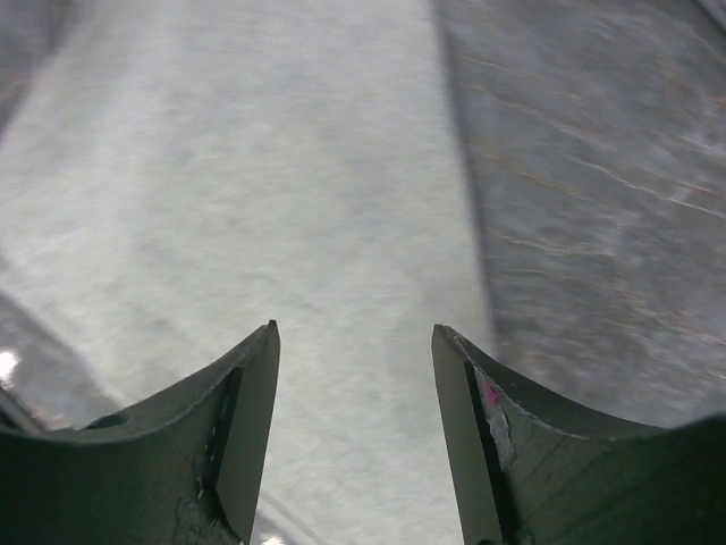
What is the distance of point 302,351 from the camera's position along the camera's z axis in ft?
0.89

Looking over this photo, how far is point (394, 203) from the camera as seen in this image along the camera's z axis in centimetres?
25.8

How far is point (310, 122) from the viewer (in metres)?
0.26

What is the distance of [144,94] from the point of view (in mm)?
279

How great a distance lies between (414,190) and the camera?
25.6 centimetres

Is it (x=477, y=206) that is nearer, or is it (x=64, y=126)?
(x=477, y=206)

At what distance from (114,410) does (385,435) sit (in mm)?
182

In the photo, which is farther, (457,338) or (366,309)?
(366,309)

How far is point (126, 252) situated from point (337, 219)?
14.2 cm

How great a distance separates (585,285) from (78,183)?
1.053 feet

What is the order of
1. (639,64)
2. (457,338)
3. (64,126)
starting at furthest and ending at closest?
(64,126), (639,64), (457,338)

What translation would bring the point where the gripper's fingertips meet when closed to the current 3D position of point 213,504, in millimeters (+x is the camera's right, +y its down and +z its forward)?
(-26, 23, -66)

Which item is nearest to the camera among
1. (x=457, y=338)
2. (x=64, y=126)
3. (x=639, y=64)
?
(x=457, y=338)

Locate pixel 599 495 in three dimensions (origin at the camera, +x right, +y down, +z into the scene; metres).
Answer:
(0.029, 0.027, 0.053)

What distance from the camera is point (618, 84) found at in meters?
0.24

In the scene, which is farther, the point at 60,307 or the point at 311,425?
the point at 60,307

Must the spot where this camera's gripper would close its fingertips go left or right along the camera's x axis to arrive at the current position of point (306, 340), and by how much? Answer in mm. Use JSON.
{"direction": "left", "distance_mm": 31}

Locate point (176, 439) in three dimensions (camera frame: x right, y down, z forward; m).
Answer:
(-0.028, 0.025, 0.066)

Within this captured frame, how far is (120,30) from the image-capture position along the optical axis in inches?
10.99

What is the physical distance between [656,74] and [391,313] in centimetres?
19.2

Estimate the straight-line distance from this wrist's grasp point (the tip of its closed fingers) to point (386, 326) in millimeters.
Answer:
115

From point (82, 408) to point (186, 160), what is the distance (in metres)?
0.18

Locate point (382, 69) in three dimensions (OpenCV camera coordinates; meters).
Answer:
(0.013, -0.118, 0.255)

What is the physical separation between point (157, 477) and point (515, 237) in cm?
22.6

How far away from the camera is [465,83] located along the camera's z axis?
9.79 inches

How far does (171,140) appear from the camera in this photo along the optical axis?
27.7 centimetres

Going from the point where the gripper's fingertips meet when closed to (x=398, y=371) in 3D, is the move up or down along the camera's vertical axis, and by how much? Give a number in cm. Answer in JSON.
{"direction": "down", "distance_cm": 3.7}
